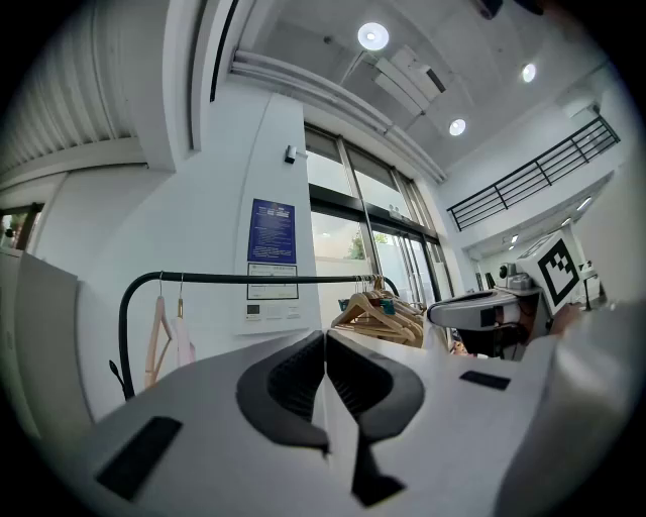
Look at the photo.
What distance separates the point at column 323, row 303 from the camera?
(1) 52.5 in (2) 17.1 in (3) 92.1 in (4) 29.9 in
(1) 52.5 in
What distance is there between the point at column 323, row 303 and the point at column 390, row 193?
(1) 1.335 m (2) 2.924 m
(2) 2.924 m
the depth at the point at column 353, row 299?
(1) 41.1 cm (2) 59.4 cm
(2) 59.4 cm
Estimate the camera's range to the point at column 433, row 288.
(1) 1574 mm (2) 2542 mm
(2) 2542 mm
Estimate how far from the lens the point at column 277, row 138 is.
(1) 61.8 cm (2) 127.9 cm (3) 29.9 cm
(2) 127.9 cm
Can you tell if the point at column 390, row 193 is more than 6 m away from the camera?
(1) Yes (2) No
(2) No
